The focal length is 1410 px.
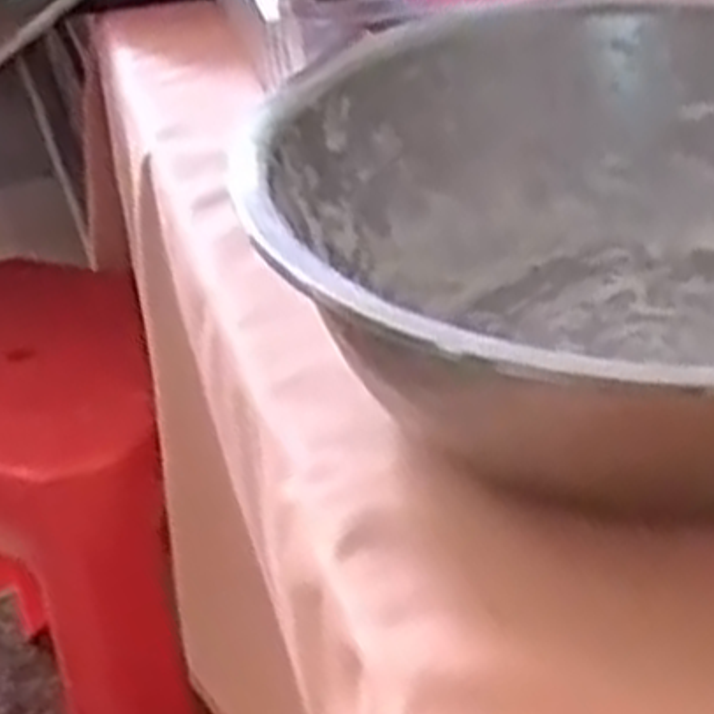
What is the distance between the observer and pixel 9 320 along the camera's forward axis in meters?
1.162

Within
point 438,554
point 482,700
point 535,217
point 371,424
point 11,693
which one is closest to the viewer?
point 482,700

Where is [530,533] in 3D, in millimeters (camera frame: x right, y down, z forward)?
(62, 64, 503)

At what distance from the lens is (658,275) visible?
66.5 centimetres

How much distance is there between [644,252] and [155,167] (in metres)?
0.296

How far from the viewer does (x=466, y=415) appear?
0.497 m

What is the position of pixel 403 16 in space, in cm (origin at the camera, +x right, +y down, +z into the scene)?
(2.2, -15.9, 66.9)

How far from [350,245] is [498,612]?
21.7 cm

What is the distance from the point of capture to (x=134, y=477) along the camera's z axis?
102.1cm

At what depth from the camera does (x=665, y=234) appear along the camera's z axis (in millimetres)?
710

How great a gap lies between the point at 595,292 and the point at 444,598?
0.734 ft

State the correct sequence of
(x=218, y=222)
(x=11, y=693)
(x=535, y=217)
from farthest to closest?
1. (x=11, y=693)
2. (x=218, y=222)
3. (x=535, y=217)

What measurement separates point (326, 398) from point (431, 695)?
184 millimetres

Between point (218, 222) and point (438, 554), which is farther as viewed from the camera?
point (218, 222)

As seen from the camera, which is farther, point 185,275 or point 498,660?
point 185,275

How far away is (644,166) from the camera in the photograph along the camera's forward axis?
70.0 centimetres

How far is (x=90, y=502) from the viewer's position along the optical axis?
3.387ft

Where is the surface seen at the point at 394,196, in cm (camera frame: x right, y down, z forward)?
(1.8, -7.3, 64.6)

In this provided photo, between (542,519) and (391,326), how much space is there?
3.81 inches

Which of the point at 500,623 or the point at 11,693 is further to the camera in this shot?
the point at 11,693

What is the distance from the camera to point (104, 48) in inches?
40.27

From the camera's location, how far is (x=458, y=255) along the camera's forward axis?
65.9cm

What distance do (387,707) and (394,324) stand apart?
0.124m
